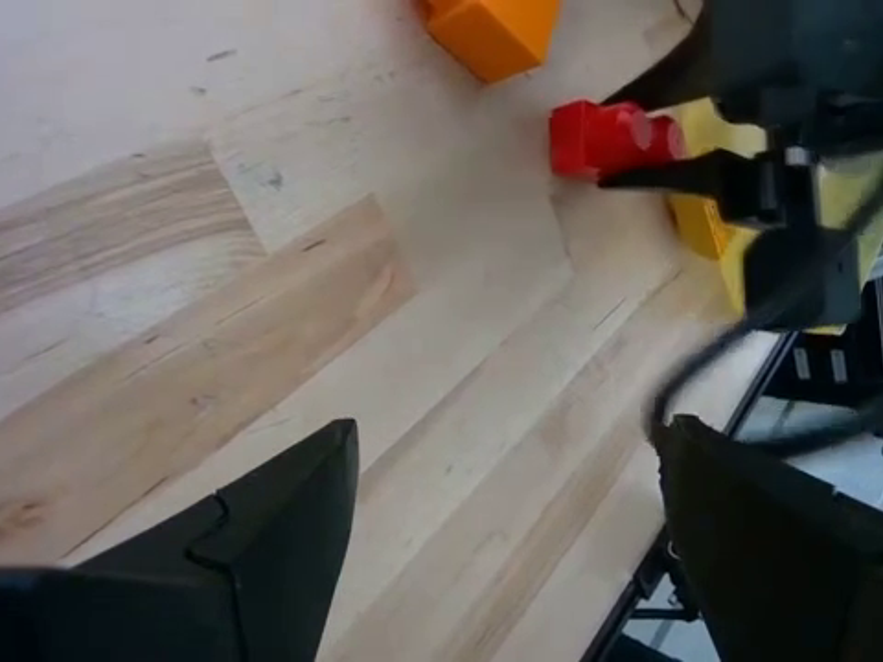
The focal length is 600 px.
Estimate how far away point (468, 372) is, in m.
0.259
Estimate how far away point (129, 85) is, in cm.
16.5
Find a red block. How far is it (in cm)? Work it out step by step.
Pixel: (609, 140)
Endpoints: (550, 140), (683, 140)
Span in pixels = 683 - 550 = 133 px
True span ~ 6.3 cm
Distance = focal length * true span / span in pixels = 600 * 6.3 / 133 = 28.4 cm
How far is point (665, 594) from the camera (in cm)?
36.6
